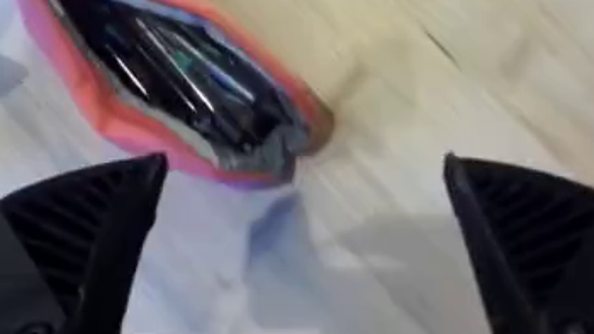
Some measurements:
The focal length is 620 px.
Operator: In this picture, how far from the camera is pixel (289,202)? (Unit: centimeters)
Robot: 41.3 cm
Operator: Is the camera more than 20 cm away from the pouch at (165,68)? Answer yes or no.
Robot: yes
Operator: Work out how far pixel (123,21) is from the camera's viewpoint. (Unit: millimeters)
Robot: 391 mm
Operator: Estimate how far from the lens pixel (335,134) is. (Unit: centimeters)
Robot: 41.0 cm
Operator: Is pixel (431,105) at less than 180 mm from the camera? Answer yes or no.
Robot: no
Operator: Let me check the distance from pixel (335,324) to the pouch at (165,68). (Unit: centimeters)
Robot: 19.6 cm
